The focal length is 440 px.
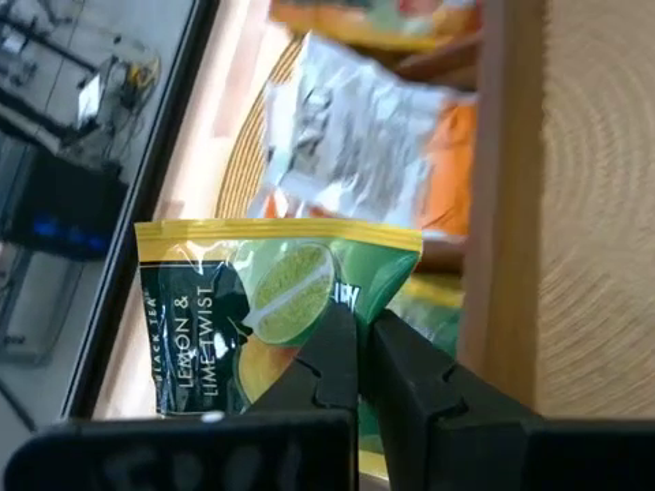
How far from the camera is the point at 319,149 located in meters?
0.147

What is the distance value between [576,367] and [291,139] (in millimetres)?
127

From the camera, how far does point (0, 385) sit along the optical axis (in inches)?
111.58

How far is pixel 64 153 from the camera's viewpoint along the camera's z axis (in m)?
2.742

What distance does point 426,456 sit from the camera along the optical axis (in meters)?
0.062

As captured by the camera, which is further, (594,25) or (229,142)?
(229,142)

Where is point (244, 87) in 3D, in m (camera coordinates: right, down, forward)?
(-0.066, -0.125, 0.352)

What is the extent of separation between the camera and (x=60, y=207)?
2.229 m

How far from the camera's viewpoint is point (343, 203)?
0.150m

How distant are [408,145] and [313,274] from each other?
78 millimetres

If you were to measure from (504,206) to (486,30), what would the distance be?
0.208ft

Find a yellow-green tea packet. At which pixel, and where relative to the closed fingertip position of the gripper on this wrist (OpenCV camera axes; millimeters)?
[255,307], offset (-27, -5, -2)

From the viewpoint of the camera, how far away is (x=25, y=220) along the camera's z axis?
213.3 cm

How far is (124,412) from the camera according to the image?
334mm

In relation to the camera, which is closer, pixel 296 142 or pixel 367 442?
pixel 367 442

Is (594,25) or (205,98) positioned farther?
(205,98)

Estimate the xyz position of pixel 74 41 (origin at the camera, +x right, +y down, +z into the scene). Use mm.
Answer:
(-1814, -1463, 3149)

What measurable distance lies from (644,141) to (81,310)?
2703mm
